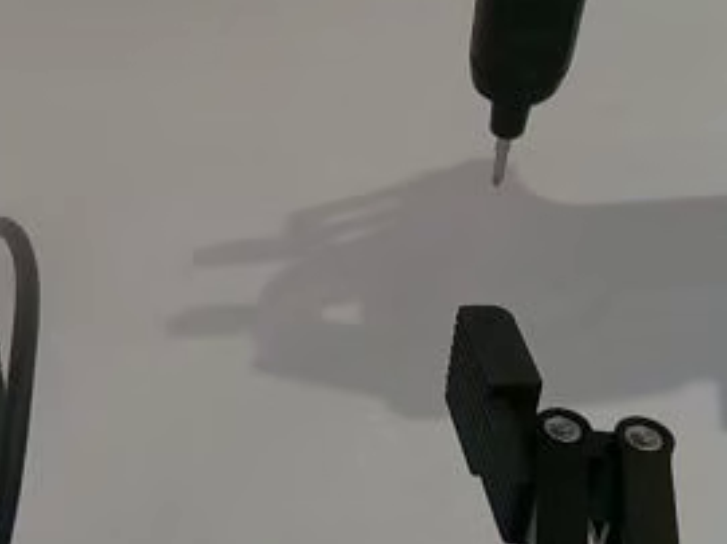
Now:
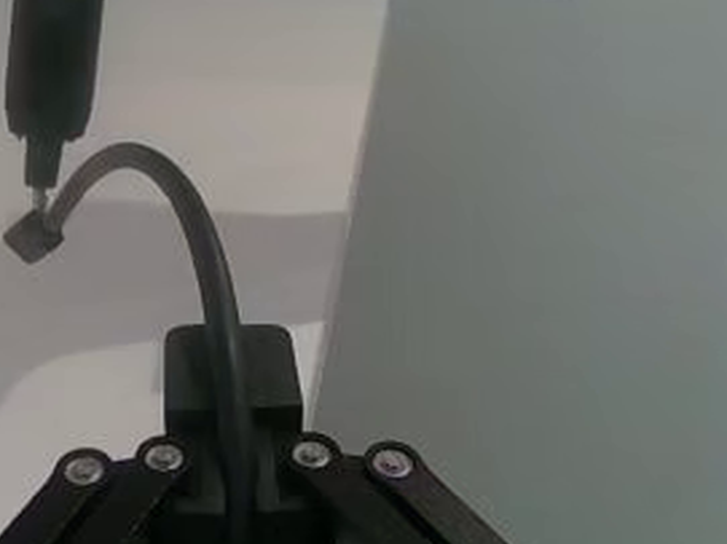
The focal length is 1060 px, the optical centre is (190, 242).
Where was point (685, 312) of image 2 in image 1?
out of view
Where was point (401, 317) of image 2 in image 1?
out of view
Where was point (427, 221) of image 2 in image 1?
out of view
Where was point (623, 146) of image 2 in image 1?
out of view
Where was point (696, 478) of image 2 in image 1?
out of view
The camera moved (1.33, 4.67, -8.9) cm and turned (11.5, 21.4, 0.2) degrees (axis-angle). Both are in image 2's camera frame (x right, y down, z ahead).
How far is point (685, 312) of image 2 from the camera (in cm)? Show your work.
Match in image 1: out of view, so can't triangulate
Estimated depth ~ 80.7 cm
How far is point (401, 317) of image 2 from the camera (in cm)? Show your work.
Match in image 1: out of view, so can't triangulate
Estimated depth ~ 86.8 cm
